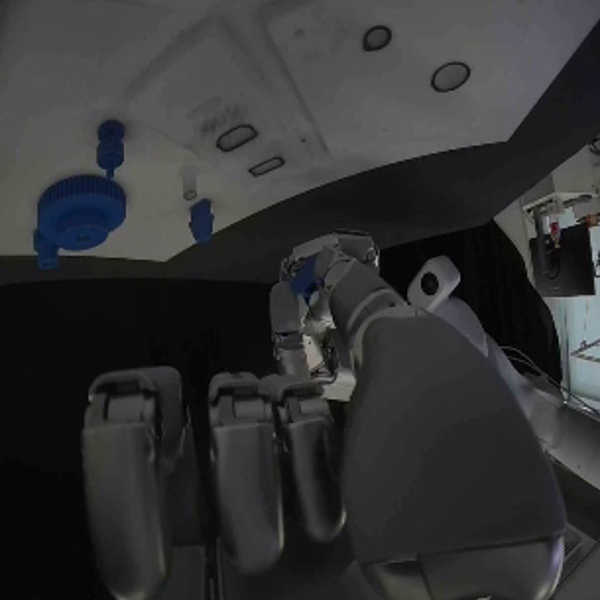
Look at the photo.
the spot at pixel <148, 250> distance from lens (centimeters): 27.3
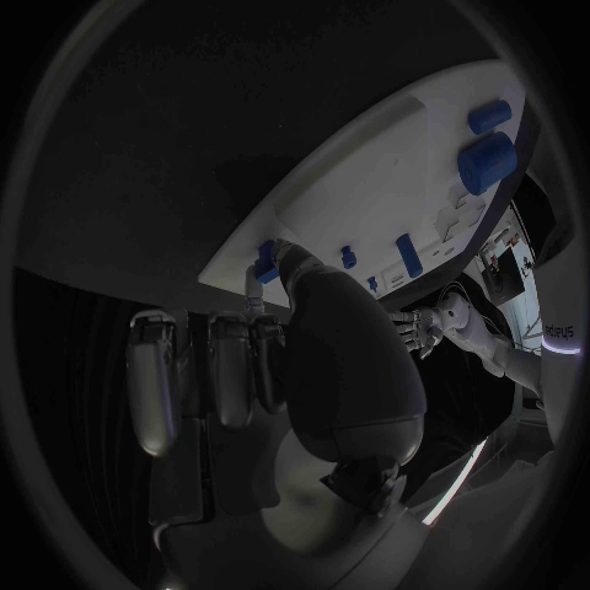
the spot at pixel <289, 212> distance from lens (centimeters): 10.2
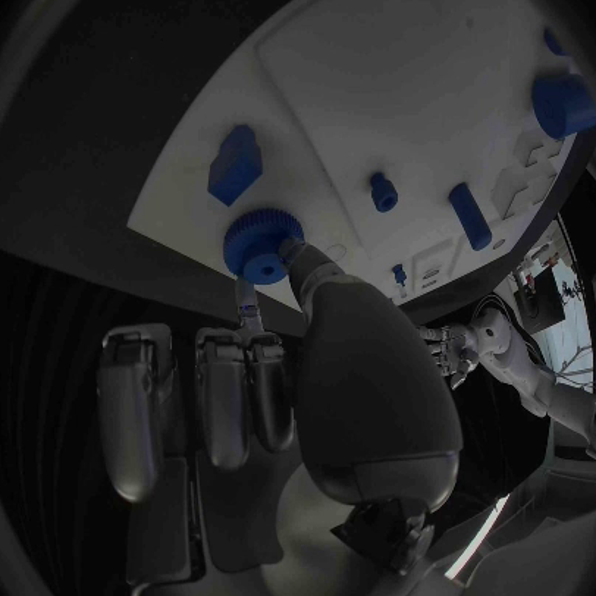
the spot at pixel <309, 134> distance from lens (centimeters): 7.4
